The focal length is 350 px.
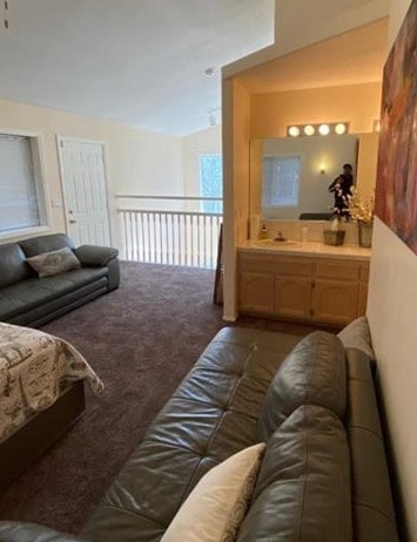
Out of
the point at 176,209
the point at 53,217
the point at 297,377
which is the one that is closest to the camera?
the point at 297,377

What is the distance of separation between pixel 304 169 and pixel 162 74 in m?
2.40

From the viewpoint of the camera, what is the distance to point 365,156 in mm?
3243

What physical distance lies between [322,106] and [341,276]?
5.54ft

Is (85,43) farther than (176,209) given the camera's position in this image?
No

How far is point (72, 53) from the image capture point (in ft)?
11.1

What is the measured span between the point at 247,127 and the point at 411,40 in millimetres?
2655

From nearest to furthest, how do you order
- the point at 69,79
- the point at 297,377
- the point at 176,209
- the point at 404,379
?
1. the point at 404,379
2. the point at 297,377
3. the point at 69,79
4. the point at 176,209

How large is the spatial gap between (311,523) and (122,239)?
595 centimetres

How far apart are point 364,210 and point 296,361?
225cm

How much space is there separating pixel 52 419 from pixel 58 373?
0.25m

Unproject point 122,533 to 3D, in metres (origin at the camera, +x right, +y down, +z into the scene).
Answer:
(-0.27, 0.81, 1.19)

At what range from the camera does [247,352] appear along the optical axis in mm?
2149

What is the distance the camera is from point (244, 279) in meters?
3.53

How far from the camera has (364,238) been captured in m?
3.28

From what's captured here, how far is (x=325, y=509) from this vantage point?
83cm

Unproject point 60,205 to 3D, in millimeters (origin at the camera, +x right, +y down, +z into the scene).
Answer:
(-2126, -963, 5022)

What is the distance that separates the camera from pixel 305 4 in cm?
283

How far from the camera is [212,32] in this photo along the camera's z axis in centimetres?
353

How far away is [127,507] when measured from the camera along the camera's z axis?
4.17 ft

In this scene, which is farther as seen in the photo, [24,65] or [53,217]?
[53,217]

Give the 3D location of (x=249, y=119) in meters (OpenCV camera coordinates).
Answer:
(0.44, -1.64, 3.60)

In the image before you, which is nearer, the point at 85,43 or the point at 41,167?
the point at 85,43
